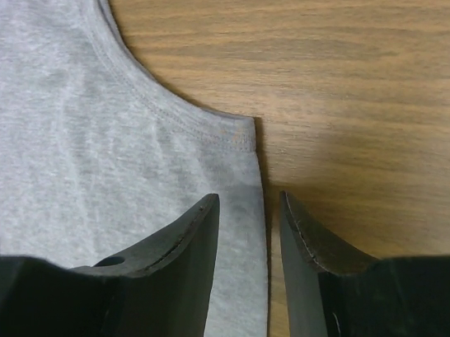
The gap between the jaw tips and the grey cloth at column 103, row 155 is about 0.101m.
